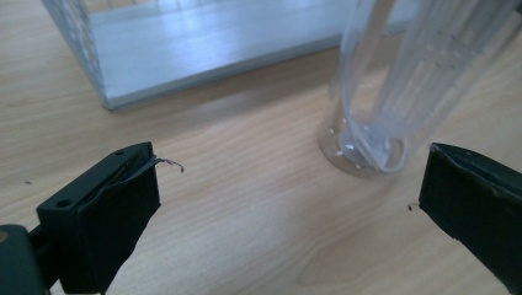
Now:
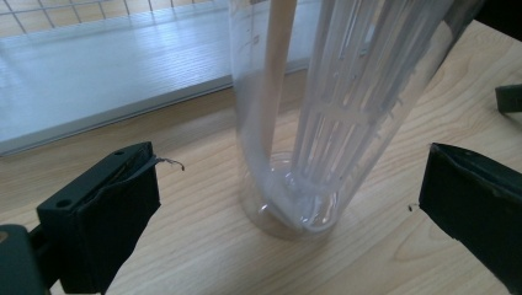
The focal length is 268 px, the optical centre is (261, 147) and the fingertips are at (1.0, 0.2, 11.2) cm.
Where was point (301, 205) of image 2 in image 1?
[374, 150]
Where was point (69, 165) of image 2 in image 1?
[171, 117]
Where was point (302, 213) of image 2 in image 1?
[375, 156]
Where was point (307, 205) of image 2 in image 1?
[379, 150]
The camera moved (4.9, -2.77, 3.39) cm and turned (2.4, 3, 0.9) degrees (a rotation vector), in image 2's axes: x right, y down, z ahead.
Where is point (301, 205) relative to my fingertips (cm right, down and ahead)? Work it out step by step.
Same point in image 1: (374, 150)
Lens distortion: small
Without the rotation = (374, 150) rotated by (-2.4, -3, -0.9) degrees = (358, 159)
Parallax in x = 358 - 301 = 57 px
Pixels from centre = 358 - 261 = 97 px
Depth = (focal length * move right - pixels from centre * move ahead) / parallax = (268 * 4.9 - 97 * 3.39) / 57 = (1313.2 - 328.83) / 57 = 984.37 / 57 = 17.3 cm
Right of the camera = (x - centre x) * depth / focal length = (301 - 261) * 17.3 / 268 = 2.6 cm
Down from the camera = (y - centre y) * depth / focal length = (205 - 147) * 17.3 / 268 = 3.7 cm
From the fingertips = (right, down, depth) - fingertips = (2.6, 3.7, 17.3) - (1.0, 0.2, 11.2) = (1.6, 3.5, 6.1) cm
Between the fingers? no
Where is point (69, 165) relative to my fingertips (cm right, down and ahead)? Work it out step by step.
Same point in image 1: (171, 117)
Lens distortion: small
Without the rotation = (171, 117) rotated by (-2.4, -3, -0.9) degrees = (155, 129)
Parallax in x = 155 - 69 = 86 px
Pixels from centre = 155 - 261 = -106 px
Depth = (focal length * move right - pixels from centre * move ahead) / parallax = (268 * 4.9 - (-106) * 3.39) / 86 = (1313.2 - (-359.34)) / 86 = 1672.54 / 86 = 19.4 cm
Right of the camera = (x - centre x) * depth / focal length = (69 - 261) * 19.4 / 268 = -13.9 cm
Down from the camera = (y - centre y) * depth / focal length = (165 - 147) * 19.4 / 268 = 1.3 cm
From the fingertips = (right, down, depth) - fingertips = (-13.9, 1.3, 19.4) - (1.0, 0.2, 11.2) = (-14.9, 1.1, 8.2) cm
Between the fingers? no
